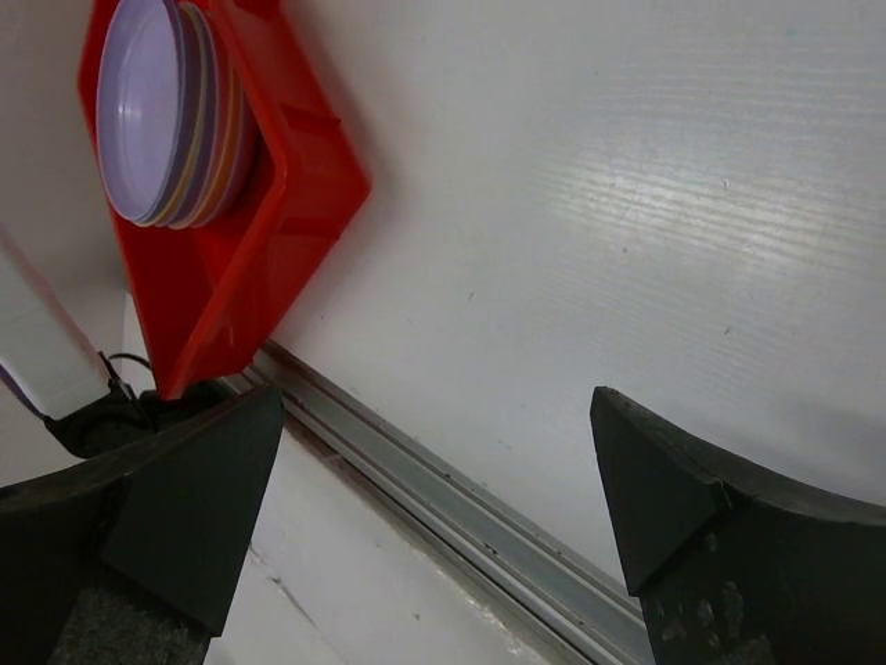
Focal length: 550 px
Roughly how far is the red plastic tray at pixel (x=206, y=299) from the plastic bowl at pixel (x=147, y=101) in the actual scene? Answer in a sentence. The red plastic tray at pixel (x=206, y=299) and the plastic bowl at pixel (x=147, y=101) are 19.0 cm apart.
